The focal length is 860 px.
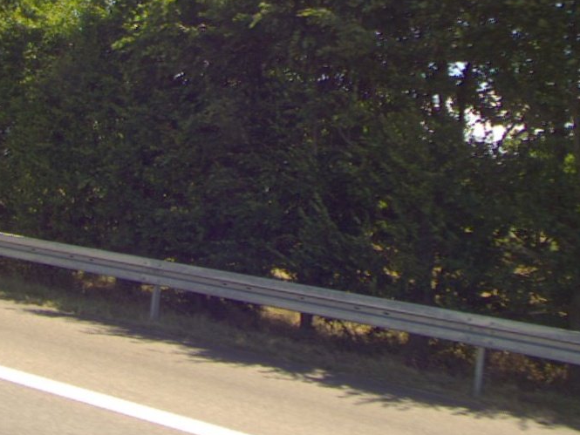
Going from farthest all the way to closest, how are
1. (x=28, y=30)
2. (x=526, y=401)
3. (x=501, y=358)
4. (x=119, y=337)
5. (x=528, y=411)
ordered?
(x=28, y=30) → (x=501, y=358) → (x=526, y=401) → (x=119, y=337) → (x=528, y=411)

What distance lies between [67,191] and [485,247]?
252 inches

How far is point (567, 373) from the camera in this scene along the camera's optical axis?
35.5ft

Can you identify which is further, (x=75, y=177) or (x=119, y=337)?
(x=75, y=177)

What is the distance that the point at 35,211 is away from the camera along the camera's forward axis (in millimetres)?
14094

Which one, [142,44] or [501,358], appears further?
[142,44]

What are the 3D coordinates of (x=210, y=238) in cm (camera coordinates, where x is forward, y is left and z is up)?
(1321, 124, -30)

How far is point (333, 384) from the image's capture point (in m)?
8.41

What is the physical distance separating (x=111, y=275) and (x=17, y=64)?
220 inches

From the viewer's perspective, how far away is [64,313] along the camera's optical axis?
10.5 m

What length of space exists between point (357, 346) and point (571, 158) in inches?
144

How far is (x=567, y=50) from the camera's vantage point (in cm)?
1038

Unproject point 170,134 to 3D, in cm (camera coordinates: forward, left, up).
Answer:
(1286, 182, 121)

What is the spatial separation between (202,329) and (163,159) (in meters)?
2.86

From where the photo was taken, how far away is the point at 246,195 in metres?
12.2

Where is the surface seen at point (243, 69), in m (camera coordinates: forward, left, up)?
(12.72, 0.71, 2.11)

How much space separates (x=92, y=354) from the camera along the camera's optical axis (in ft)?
26.5

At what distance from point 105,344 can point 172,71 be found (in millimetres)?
5544

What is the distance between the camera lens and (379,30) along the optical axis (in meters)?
11.5

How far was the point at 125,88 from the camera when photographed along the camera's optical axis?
43.5 ft

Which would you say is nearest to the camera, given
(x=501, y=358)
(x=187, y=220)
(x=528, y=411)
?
(x=528, y=411)

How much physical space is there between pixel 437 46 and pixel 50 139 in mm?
6646

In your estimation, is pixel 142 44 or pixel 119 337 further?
pixel 142 44
